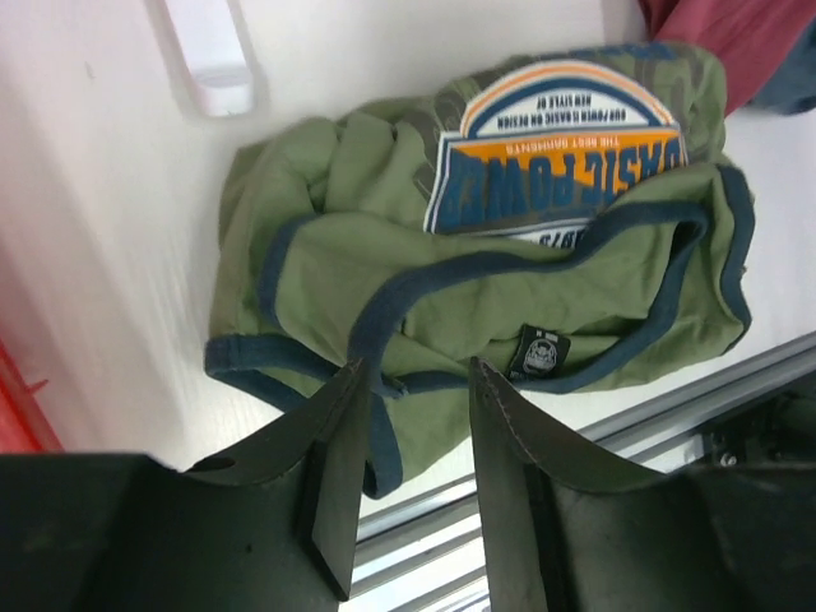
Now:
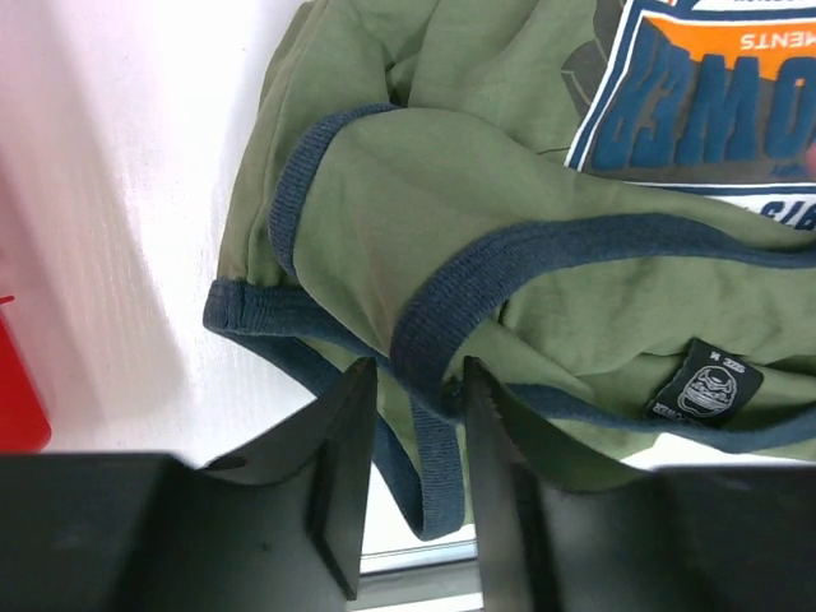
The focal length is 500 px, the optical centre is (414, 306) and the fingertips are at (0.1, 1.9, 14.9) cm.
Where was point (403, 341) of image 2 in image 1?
[353, 353]
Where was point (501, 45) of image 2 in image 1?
[377, 171]
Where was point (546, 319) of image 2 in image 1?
[430, 326]
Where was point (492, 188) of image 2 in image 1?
[385, 252]
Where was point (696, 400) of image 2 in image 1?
[534, 364]
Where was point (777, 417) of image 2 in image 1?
[583, 365]
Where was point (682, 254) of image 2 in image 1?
[502, 272]
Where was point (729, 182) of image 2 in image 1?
[518, 227]
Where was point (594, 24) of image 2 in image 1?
[425, 153]
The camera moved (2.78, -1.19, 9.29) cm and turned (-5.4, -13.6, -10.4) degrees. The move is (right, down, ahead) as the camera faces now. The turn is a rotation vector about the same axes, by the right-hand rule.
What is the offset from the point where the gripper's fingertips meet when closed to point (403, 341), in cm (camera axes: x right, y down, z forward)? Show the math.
Same point in image 1: (353, 353)
Lens distortion: small
Without the rotation = (353, 353) rotated by (5.4, 13.6, 10.4) degrees = (469, 305)
Shift in x = 469 - 403 = 66 px
Pixels from centre = 469 - 414 = 55 px
Depth = (focal length * move right - pixels from centre * move ahead) / shift = (500 * 2.78 - 55 * 9.29) / 66 = (1390 - 510.95) / 66 = 879.05 / 66 = 13.3 cm
Right of the camera = (x - centre x) * depth / focal length = (403 - 414) * 13.3 / 500 = -0.3 cm
Down from the camera = (y - centre y) * depth / focal length = (341 - 306) * 13.3 / 500 = 0.9 cm
From the fingertips = (right, down, depth) - fingertips = (-0.3, 0.9, 13.3) - (0.1, 1.9, 14.9) = (-0.4, -1.0, -1.6) cm
Would closing now pinch that exact spot? no
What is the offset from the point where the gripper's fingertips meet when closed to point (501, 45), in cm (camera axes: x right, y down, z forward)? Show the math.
Same point in image 1: (377, 171)
Lens distortion: small
Without the rotation = (377, 171) rotated by (5.4, 13.6, 10.4) degrees = (528, 123)
Shift in y = 123 - 45 = 78 px
Pixels from centre = 123 - 306 = -183 px
Depth = (focal length * move down - pixels from centre * move ahead) / shift = (500 * (-1.19) - (-183) * 9.29) / 78 = (-595 - (-1700.07)) / 78 = 1105.07 / 78 = 14.2 cm
Right of the camera = (x - centre x) * depth / focal length = (501 - 414) * 14.2 / 500 = 2.5 cm
Down from the camera = (y - centre y) * depth / focal length = (45 - 306) * 14.2 / 500 = -7.4 cm
From the fingertips = (right, down, depth) - fingertips = (2.5, -7.4, 14.2) - (0.1, 1.9, 14.9) = (2.4, -9.3, -0.7) cm
Would closing now pinch that exact spot? no
